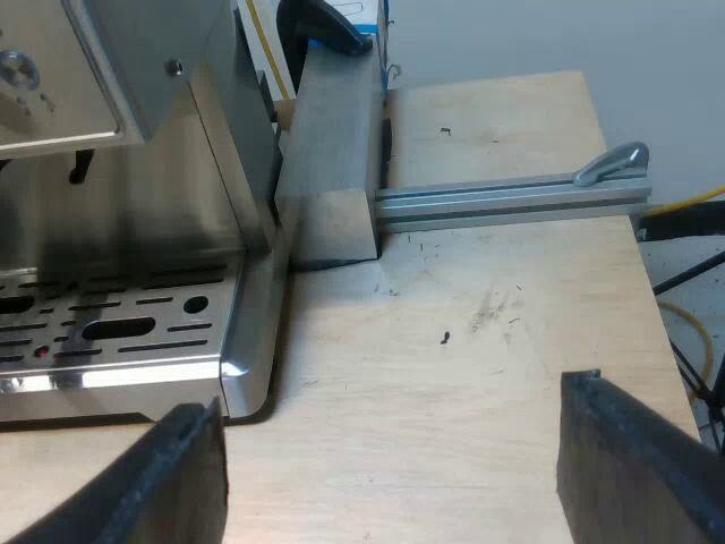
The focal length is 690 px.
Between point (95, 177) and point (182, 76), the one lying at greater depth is point (95, 177).
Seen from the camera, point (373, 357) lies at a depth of 54 cm.
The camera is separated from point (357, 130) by 63 cm.
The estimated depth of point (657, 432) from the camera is 9 cm.
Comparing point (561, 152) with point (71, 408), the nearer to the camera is point (71, 408).
